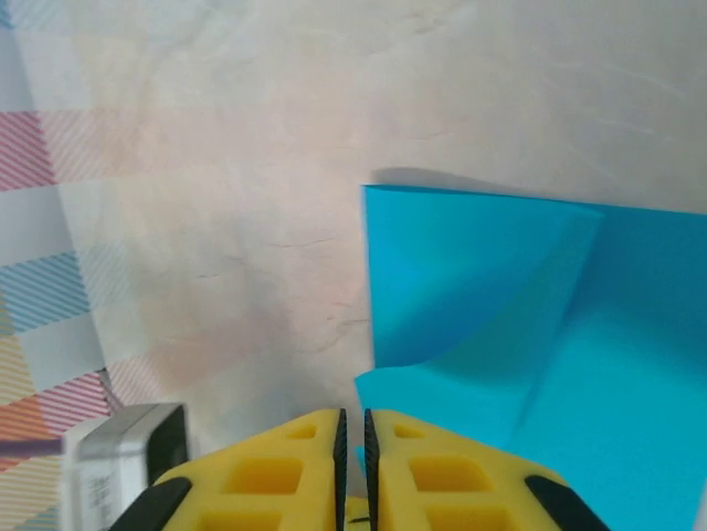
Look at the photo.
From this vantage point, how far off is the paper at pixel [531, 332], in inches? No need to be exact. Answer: 4 in
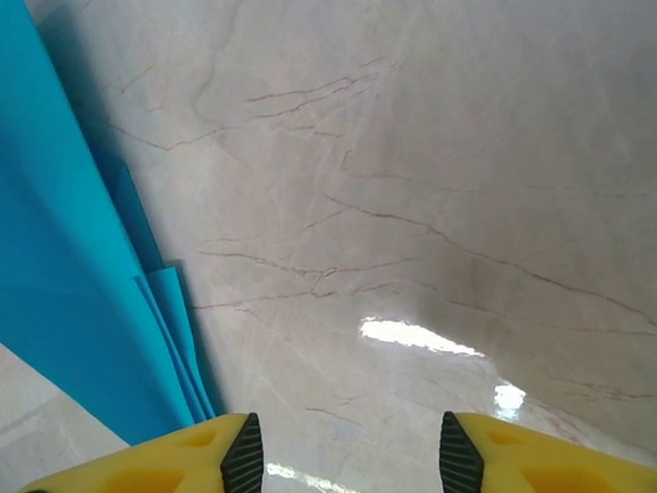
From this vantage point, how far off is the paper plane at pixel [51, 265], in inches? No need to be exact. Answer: 7 in
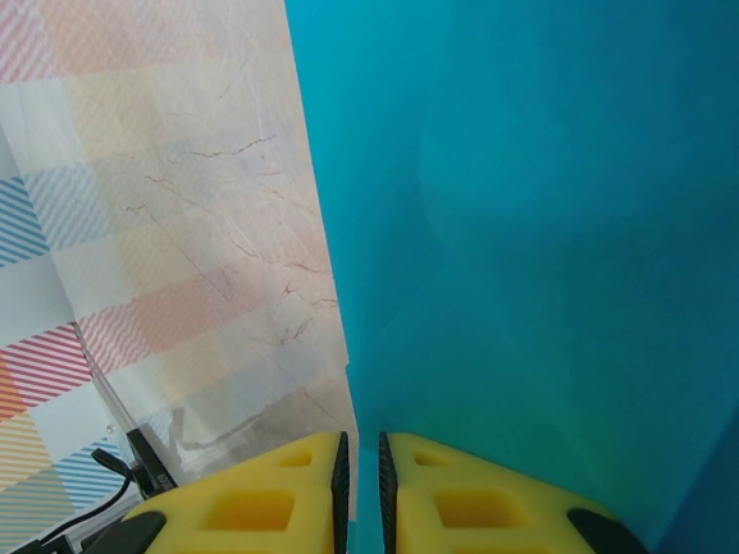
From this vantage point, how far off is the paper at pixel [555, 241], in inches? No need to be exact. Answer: 2 in
